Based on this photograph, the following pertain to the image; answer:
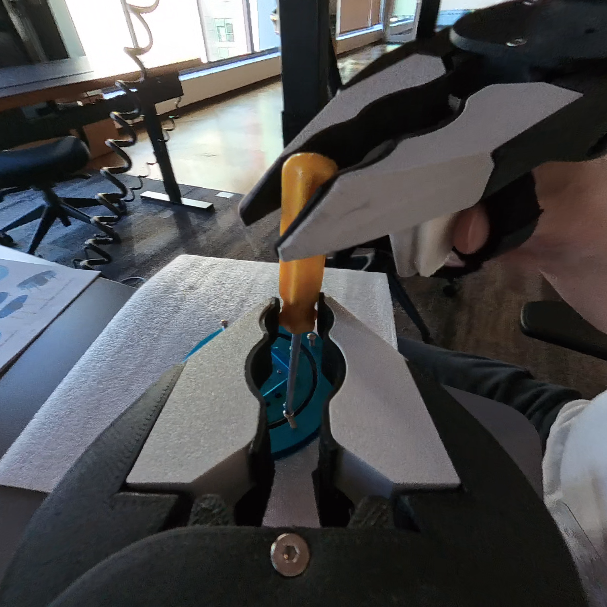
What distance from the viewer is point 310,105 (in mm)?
546

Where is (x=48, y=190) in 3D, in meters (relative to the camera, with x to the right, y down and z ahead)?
(-1.302, -0.564, 1.679)

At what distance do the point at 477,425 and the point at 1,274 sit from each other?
0.519 meters

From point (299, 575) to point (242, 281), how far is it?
1.134 feet

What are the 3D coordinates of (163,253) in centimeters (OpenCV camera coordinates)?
(-76.4, -26.3, 177.0)

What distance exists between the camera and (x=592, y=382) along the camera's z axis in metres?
1.074

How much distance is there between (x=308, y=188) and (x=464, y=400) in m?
0.219

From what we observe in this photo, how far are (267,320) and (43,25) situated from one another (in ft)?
12.465

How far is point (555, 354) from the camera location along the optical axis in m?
1.173

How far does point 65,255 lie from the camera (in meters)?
1.774

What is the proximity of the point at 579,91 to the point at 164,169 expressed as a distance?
2.283 m

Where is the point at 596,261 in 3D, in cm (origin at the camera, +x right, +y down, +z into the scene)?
(16.9, -2.3, 19.3)

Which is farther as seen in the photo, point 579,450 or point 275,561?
point 579,450

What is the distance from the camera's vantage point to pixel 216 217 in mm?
2067

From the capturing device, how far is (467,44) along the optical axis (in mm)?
133

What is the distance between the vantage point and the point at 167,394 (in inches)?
3.24

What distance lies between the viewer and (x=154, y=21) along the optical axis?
12.682ft

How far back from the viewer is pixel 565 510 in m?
0.217
